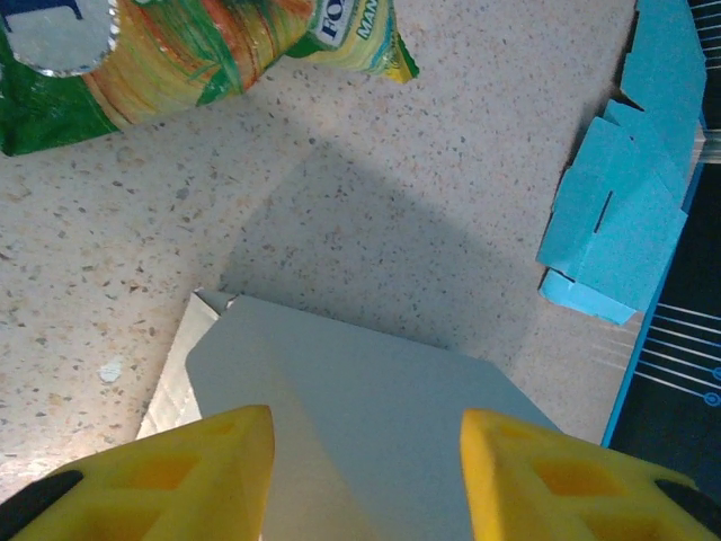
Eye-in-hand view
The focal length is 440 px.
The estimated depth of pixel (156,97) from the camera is 13.6 centimetres.
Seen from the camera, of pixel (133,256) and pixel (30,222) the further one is pixel (133,256).
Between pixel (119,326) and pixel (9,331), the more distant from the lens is pixel (119,326).
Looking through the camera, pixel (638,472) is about 6.4 centimetres away.
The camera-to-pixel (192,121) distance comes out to 16.1 centimetres.
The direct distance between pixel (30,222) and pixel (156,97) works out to 5.6 centimetres.
